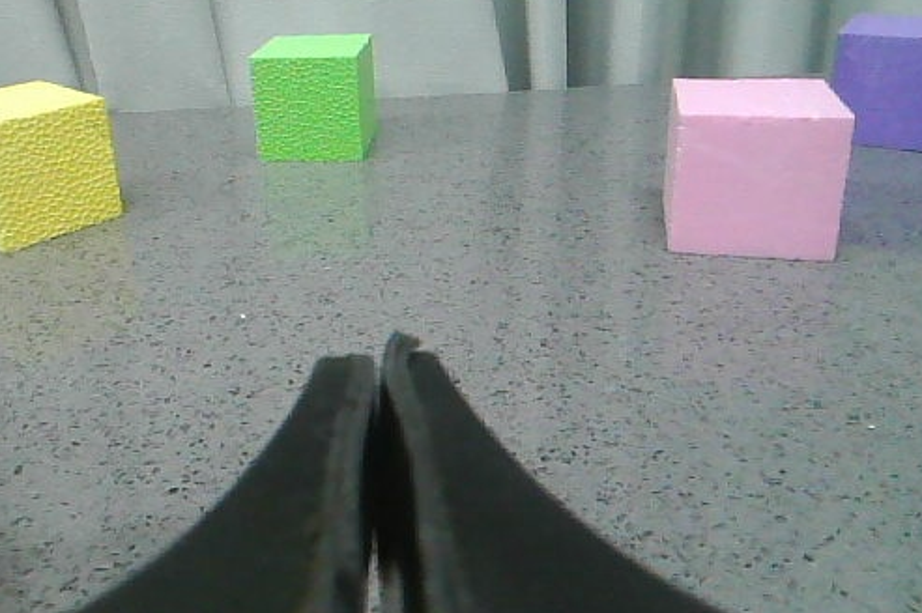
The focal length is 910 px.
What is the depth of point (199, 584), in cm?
6.7
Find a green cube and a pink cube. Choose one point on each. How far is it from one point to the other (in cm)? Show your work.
Green cube: at (313, 79), depth: about 50.1 cm
Pink cube: at (758, 154), depth: about 35.7 cm
Difference in the image plane: about 18.8 cm
Depth difference = 50.1 - 35.7 = 14.4 cm
Total distance = sqrt(difference in the image plane^2 + depth difference^2) = sqrt(18.8^2 + 14.4^2) = 23.7 cm
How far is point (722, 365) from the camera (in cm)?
29.8
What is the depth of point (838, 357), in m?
0.298
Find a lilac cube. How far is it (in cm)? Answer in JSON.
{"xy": [900, 75], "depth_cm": 47.3}
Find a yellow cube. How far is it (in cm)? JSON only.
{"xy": [23, 150], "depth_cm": 40.7}
